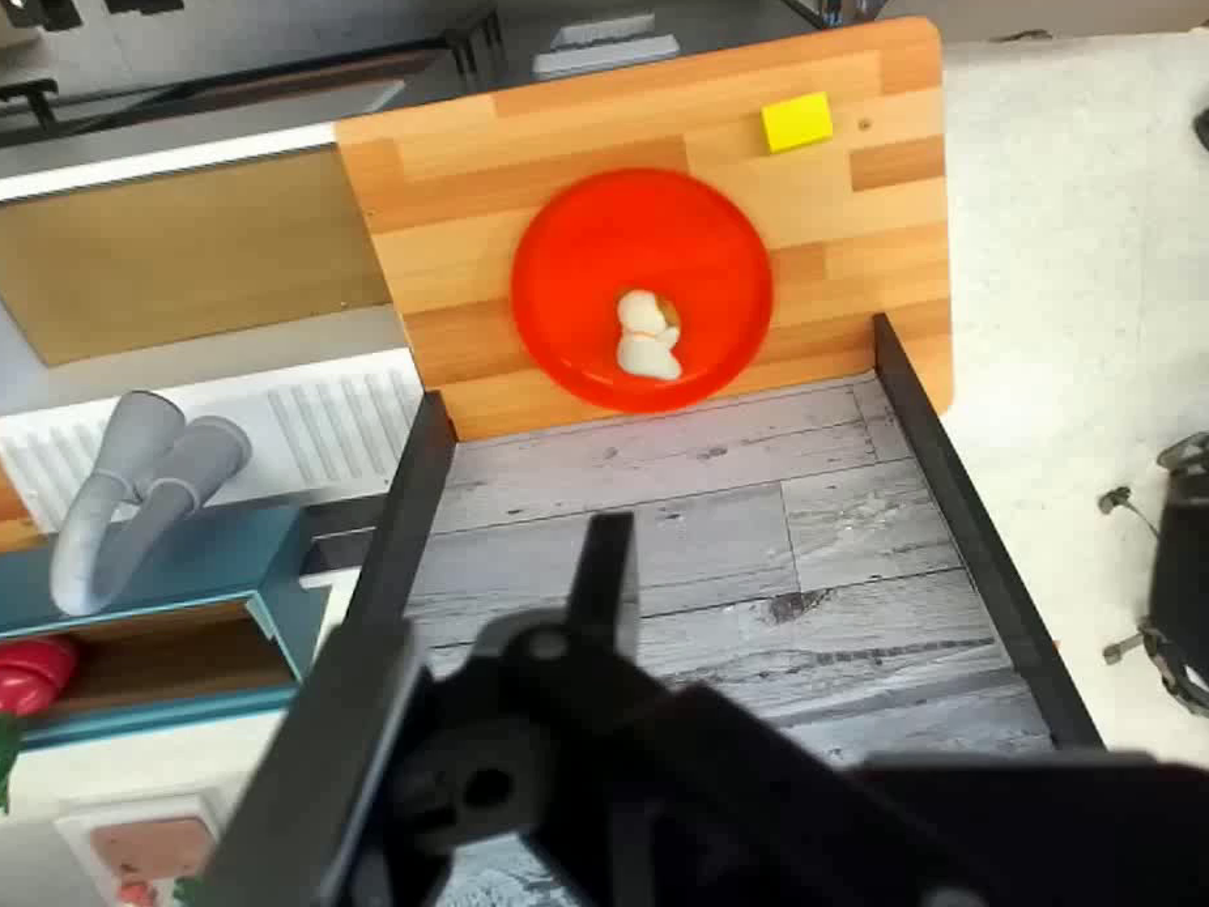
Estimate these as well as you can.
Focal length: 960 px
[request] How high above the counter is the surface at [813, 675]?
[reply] Its height is 0.288 meters.
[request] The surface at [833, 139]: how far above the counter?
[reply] It's 0.000 meters up.
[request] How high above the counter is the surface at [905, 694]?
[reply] It's 0.310 meters up.
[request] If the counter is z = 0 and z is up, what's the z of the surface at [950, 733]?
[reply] It's 0.340 meters up.
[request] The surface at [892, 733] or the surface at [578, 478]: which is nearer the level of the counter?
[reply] It's the surface at [578, 478].
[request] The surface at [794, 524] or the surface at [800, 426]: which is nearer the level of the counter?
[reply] The surface at [800, 426] is lower.
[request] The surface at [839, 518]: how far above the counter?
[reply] Its height is 0.168 meters.
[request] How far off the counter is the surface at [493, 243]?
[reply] Its height is 0.000 meters.
